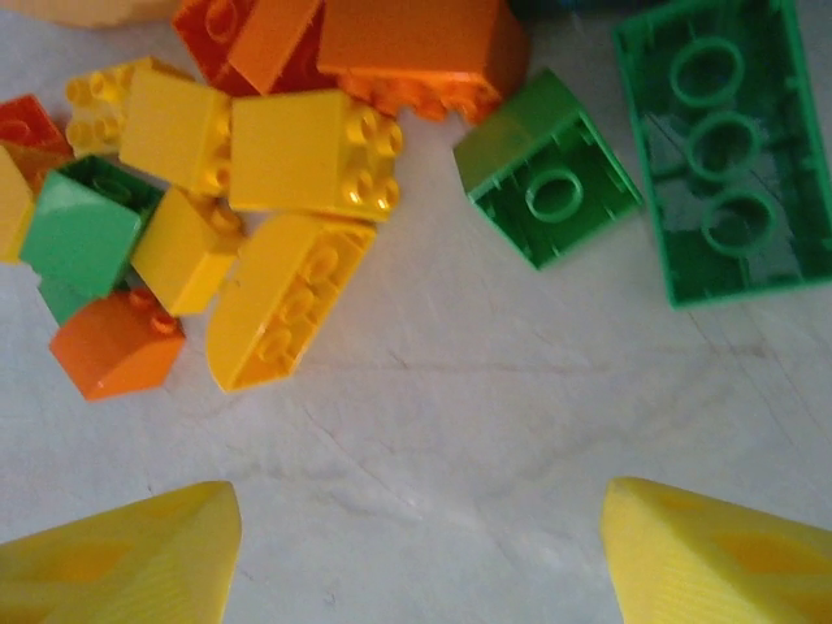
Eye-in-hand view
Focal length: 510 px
Operator: how far left right up down to get on the smaller green brick at (550, 169)
[A] 31 millimeters right, then 50 millimeters down
[B] 31 millimeters right, then 50 millimeters up
[C] 31 millimeters left, then 50 millimeters up
[D] 31 millimeters left, then 50 millimeters down
Robot: B
Operator: Tell me how the hand must move, in its own frame, to be at the long green brick at (728, 144).
[A] 65 millimeters right, then 57 millimeters up, then 43 millimeters forward
[B] 65 millimeters left, then 57 millimeters down, then 43 millimeters forward
[C] 65 millimeters left, then 57 millimeters up, then 43 millimeters forward
[D] 65 millimeters right, then 57 millimeters down, then 43 millimeters forward
Robot: A
Operator: left or right for the square yellow brick at (312, 150)
[A] right
[B] left
Robot: B
Operator: Please report the distance between the fingertips and the rounded yellow brick at (286, 300).
[A] 42 millimeters
[B] 166 millimeters
[C] 83 millimeters
[D] 21 millimeters
Robot: C
Operator: Quick one: depth of the smaller green brick at (550, 169)?
[A] 221 millimeters
[B] 408 millimeters
[C] 120 millimeters
Robot: C
Operator: Determine if the end effector, advanced 100 millimeters along its pointing direction, would still be short of the square yellow brick at (312, 150).
[A] Yes
[B] No
Robot: B
